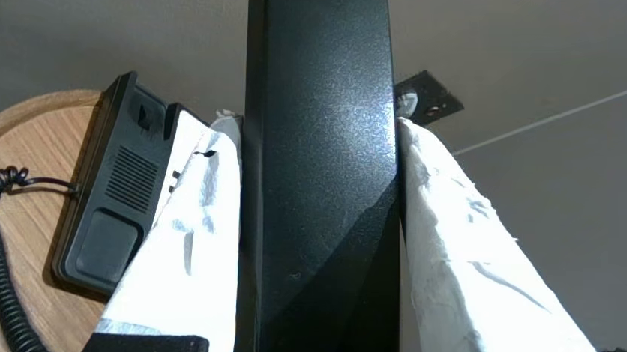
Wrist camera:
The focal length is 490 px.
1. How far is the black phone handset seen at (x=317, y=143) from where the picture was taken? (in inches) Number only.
4.0
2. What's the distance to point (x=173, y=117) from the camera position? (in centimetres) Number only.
49.0
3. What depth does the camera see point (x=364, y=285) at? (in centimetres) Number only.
9.5
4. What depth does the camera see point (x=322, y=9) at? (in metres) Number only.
0.109
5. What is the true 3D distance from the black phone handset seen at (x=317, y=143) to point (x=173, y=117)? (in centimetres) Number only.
42.0
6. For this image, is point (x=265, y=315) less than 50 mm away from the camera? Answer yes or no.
No.
